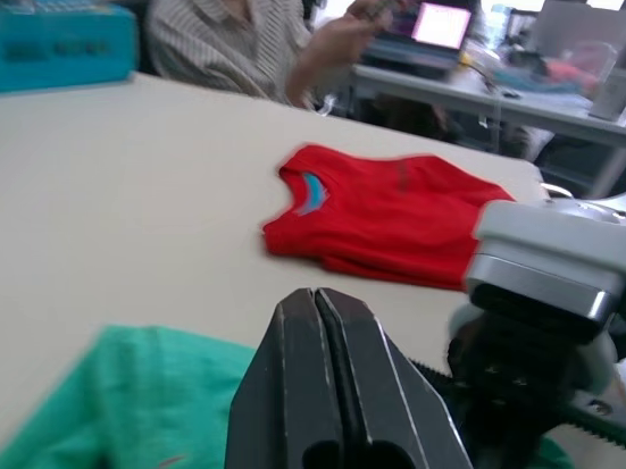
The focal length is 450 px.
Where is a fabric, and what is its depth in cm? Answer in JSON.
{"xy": [206, 48], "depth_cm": 86.8}
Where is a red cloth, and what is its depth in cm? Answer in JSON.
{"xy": [395, 220], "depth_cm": 37.5}
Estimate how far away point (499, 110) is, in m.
1.052
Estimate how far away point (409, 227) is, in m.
0.358
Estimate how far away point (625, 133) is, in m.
0.978
